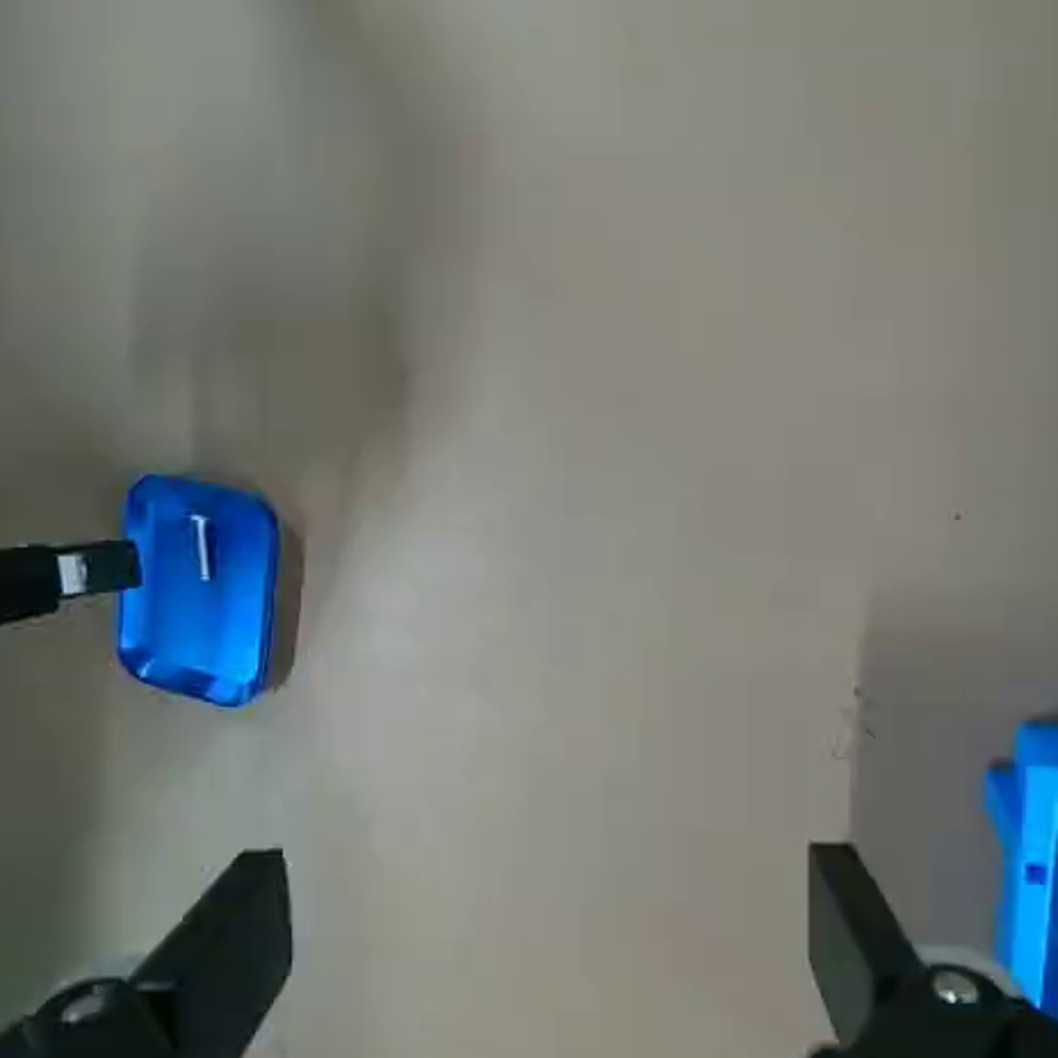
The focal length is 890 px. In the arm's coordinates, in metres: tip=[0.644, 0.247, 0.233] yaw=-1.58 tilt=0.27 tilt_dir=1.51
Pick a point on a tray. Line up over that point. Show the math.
Tray: at (220, 625)
Where the gripper would land: (733, 616)
Gap right in the picture ≈ -0.251 m
Gap up in the picture ≈ -0.013 m
Picture right, in the arm's axes = (cos(yaw), sin(yaw)) = (cos(-1.58), sin(-1.58)) = (-0.009, -1.000)
Picture up, in the arm's axes = (-sin(yaw), cos(yaw)) = (1.000, -0.009)
Move = gap right × picture right + gap up × picture up = -0.251 × (-0.009, -1.000) + (-0.013) × (1.000, -0.009) = (-0.011, 0.251) m
Target = tip + move = (0.644, 0.247) + (-0.011, 0.251) = (0.633, 0.498) m
Length of the move = √((-0.011)² + 0.251²) = 0.251 m
Lined up already (within 0.02 m)? 0.251 ≥ 0.02, so no
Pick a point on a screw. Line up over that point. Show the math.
Screw: at (201, 548)
Where the gripper would land: (733, 616)
Gap right in the picture ≈ -0.255 m
Gap up in the picture ≈ 0.026 m
Picture right, in the arm's axes = (cos(yaw), sin(yaw)) = (cos(-1.58), sin(-1.58)) = (-0.009, -1.000)
Picture up, in the arm's axes = (-sin(yaw), cos(yaw)) = (1.000, -0.009)
Move = gap right × picture right + gap up × picture up = -0.255 × (-0.009, -1.000) + 0.026 × (1.000, -0.009) = (0.028, 0.255) m
Target = tip + move = (0.644, 0.247) + (0.028, 0.255) = (0.672, 0.502) m
Length of the move = √(0.028² + 0.255²) = 0.257 m
Lined up already (within 0.02 m)? 0.257 ≥ 0.02, so no
